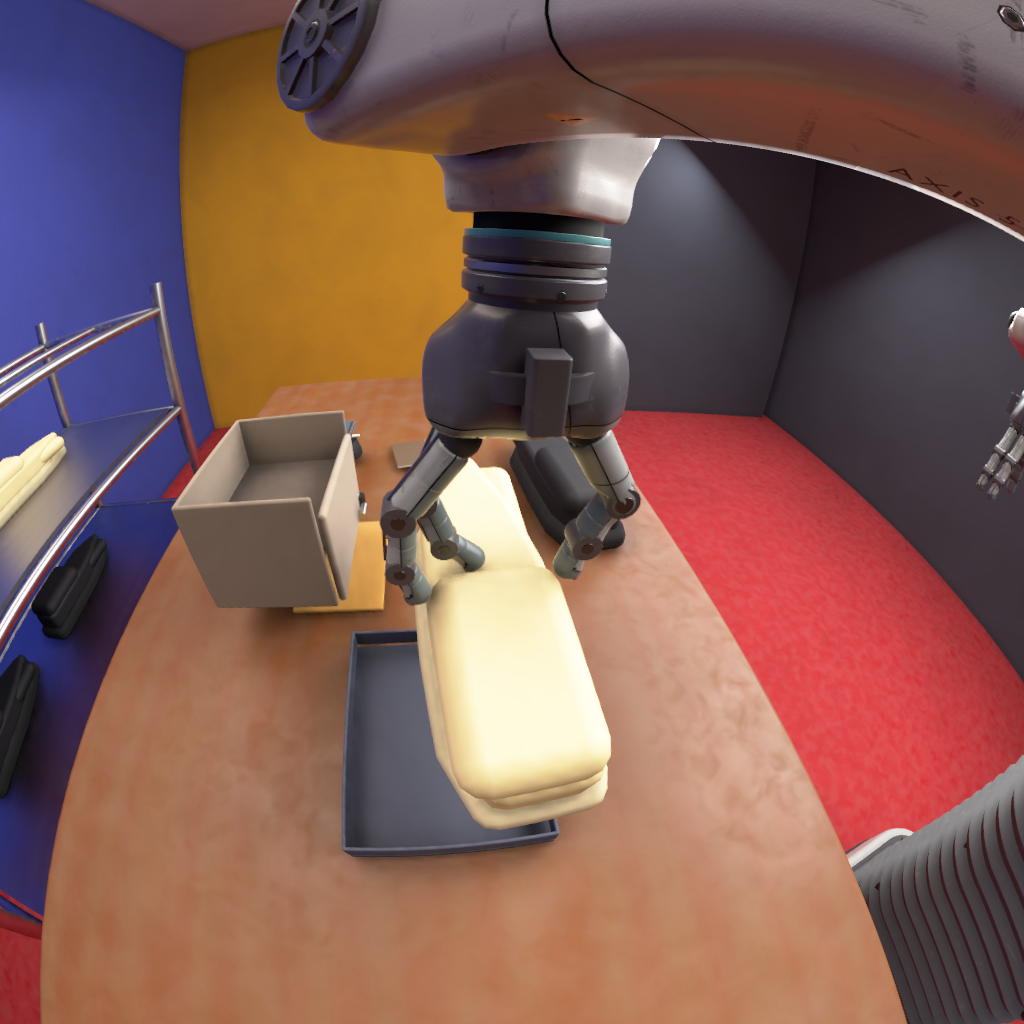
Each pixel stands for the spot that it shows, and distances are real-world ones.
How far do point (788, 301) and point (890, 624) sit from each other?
95.53 inches

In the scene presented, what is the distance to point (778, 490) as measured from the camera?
2271 mm

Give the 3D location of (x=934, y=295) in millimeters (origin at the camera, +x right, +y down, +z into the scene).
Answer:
(2414, -1237, 1485)

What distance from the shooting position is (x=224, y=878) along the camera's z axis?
0.198 metres

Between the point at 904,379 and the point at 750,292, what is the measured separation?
1.236 meters

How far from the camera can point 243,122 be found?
1446mm

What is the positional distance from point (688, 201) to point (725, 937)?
3.127 meters

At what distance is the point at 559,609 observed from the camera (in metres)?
0.237

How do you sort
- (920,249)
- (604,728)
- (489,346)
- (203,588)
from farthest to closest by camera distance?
(920,249)
(203,588)
(604,728)
(489,346)

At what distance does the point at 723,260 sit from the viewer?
2.403 meters

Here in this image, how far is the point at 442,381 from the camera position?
6.67 inches

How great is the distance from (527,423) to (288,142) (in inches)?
108.00

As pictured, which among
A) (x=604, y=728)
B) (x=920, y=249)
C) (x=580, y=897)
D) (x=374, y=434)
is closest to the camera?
(x=604, y=728)

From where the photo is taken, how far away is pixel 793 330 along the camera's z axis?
2768mm

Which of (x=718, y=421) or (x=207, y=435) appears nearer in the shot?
(x=207, y=435)

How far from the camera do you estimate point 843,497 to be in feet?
7.483

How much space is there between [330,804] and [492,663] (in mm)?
207

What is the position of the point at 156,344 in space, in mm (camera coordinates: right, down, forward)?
(-1903, -897, 1719)

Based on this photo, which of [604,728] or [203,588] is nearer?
[604,728]

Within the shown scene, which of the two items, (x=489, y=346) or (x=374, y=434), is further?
(x=374, y=434)

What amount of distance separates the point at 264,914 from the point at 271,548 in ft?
0.961

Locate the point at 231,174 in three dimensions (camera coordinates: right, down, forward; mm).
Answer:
(-1576, -1896, 1622)

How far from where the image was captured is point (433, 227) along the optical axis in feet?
6.866
